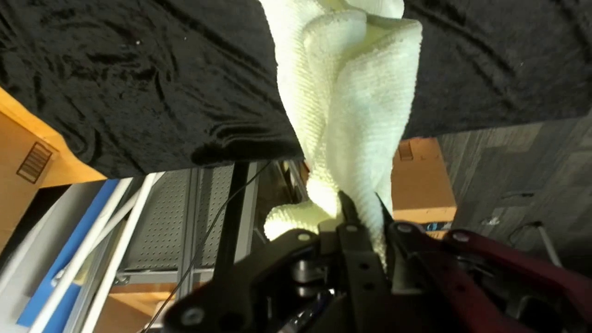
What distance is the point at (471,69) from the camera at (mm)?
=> About 495 millimetres.
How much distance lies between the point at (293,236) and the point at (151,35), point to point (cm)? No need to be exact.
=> About 46 centimetres.
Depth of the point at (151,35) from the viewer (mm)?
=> About 471 millimetres.
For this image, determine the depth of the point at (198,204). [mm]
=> About 1277 millimetres.
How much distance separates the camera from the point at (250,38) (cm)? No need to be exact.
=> About 47 centimetres.
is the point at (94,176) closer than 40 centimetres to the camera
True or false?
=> False.
